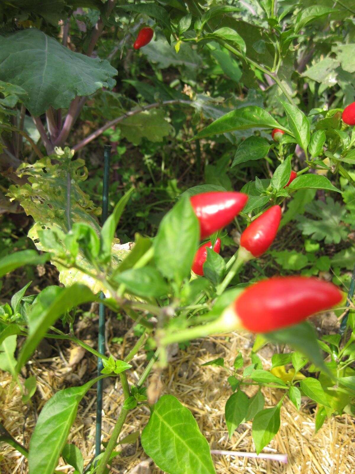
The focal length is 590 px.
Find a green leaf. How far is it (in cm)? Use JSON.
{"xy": [240, 122], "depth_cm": 56.8}
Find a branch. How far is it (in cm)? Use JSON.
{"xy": [123, 117], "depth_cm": 83.8}
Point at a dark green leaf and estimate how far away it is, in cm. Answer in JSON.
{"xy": [235, 410], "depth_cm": 59.8}
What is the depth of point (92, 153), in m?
1.057
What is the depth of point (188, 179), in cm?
104.7
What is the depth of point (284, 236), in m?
0.994
